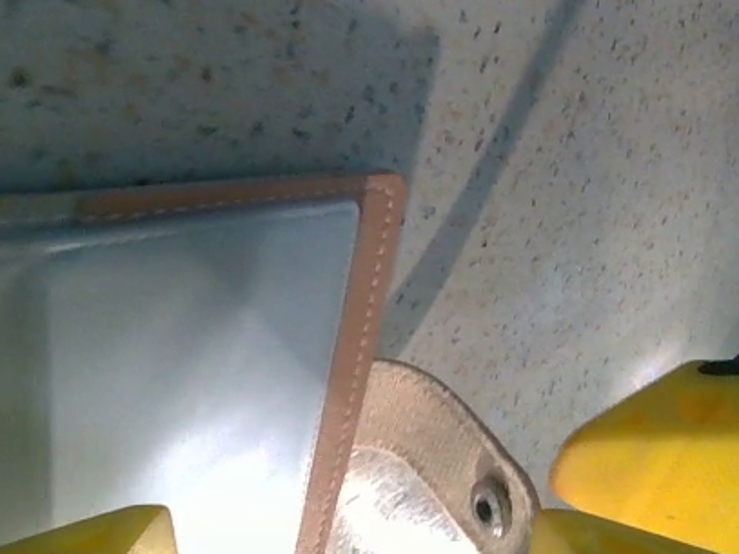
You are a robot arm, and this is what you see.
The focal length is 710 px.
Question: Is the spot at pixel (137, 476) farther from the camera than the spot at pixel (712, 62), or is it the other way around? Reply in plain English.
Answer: The spot at pixel (712, 62), by depth.

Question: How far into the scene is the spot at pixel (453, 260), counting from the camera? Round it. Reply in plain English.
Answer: About 6 inches from the camera.

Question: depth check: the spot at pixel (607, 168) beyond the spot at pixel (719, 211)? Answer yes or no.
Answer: No

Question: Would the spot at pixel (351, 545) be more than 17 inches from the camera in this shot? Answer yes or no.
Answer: No

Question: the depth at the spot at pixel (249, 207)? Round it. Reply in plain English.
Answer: 4 inches or so.

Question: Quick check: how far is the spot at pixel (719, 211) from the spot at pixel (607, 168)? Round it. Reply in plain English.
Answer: Just about 6 inches.

